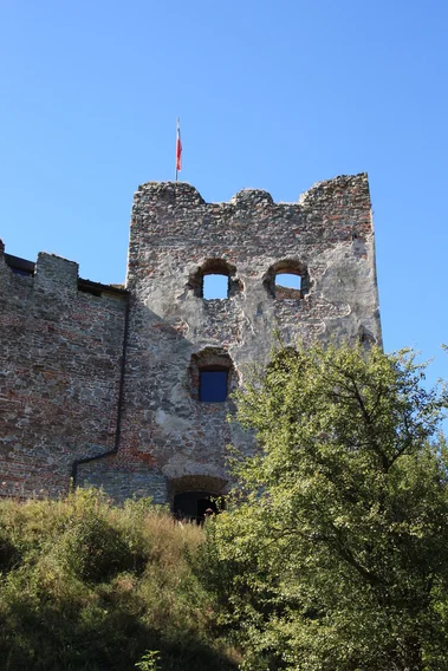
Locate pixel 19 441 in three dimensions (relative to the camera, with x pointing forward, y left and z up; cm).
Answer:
(1683, 457, -237)

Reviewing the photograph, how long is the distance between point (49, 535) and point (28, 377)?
5.04m

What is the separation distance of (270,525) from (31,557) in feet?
16.1

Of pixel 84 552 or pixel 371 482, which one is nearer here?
pixel 371 482

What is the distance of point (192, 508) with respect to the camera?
18100 mm

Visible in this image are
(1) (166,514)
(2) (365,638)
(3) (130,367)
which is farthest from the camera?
(3) (130,367)

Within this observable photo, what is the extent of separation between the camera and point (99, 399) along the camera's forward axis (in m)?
18.3

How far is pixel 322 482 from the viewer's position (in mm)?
9785

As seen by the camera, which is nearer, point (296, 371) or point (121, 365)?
point (296, 371)

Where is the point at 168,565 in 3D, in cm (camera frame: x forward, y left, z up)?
(1333, 98, -407)

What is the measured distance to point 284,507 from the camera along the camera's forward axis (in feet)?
32.2

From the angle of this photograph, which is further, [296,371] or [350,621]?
[296,371]

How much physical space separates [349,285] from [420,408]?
9.57m

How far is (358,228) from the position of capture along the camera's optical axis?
2083 cm

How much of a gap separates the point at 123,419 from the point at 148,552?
5.13 meters

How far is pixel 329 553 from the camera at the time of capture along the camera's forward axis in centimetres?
987

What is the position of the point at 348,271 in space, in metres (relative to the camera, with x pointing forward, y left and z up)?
(20.25, -3.34, 1.73)

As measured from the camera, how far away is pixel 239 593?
12499mm

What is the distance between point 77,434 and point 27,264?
4713mm

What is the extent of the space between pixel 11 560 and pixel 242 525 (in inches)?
181

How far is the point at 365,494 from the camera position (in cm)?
994

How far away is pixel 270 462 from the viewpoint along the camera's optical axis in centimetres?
1058

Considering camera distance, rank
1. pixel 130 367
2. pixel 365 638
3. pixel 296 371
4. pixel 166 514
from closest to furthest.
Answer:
pixel 365 638 → pixel 296 371 → pixel 166 514 → pixel 130 367
